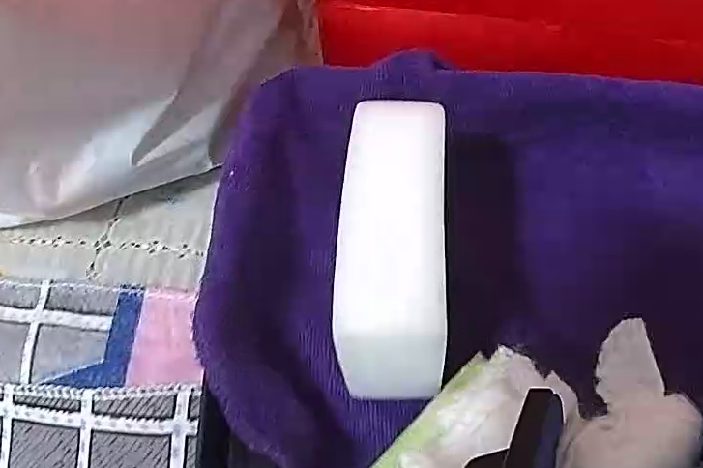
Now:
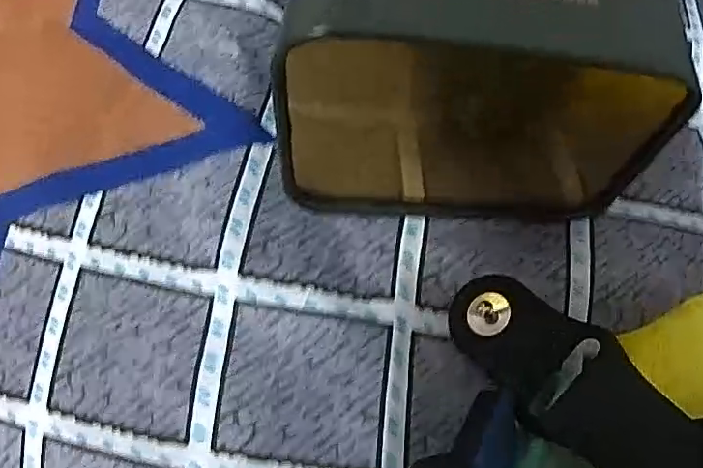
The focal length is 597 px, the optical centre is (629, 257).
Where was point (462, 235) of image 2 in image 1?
out of view
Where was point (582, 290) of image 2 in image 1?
out of view
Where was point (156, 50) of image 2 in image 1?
out of view
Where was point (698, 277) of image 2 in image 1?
out of view
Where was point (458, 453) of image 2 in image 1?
on the gripper
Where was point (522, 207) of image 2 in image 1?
out of view
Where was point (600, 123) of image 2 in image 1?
out of view
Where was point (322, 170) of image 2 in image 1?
out of view
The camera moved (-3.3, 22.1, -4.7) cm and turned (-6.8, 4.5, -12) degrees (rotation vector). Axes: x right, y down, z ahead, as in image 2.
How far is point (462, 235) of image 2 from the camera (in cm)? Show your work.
In image 1: out of view, so can't triangulate
Depth ~ 14.1 cm
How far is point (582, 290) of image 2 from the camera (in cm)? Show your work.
In image 1: out of view, so can't triangulate
Depth ~ 15.0 cm
